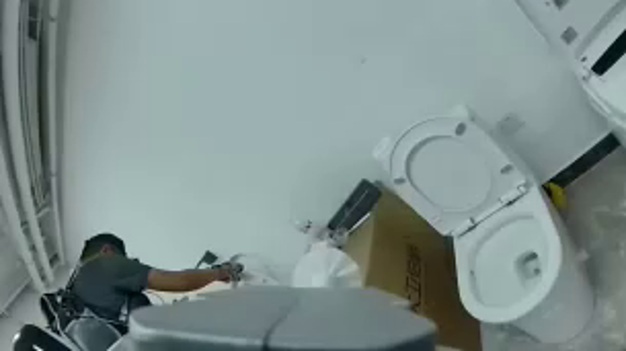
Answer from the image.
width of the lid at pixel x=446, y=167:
352 mm
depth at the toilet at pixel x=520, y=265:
979 mm
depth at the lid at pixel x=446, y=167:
970 mm
